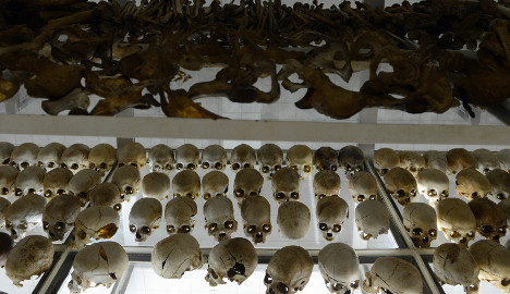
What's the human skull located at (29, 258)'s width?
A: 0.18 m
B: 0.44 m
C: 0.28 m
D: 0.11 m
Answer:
D
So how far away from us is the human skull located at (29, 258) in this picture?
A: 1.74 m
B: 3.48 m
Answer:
A
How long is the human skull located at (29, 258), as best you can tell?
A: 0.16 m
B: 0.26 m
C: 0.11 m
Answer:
A
